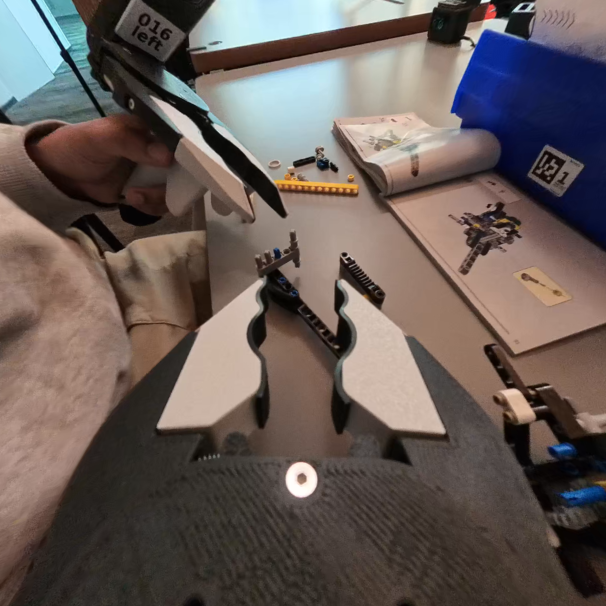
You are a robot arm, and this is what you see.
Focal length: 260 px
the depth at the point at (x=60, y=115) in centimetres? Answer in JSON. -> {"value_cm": 255.0}
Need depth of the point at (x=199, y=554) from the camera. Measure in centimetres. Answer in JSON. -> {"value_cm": 4.1}
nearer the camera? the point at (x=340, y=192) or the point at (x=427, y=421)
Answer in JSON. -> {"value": "point at (x=427, y=421)"}
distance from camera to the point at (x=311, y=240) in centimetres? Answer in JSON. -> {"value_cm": 25.2}
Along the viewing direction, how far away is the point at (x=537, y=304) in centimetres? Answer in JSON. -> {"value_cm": 18.9}
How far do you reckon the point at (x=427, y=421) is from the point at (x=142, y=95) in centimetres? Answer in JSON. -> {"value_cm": 23.1}
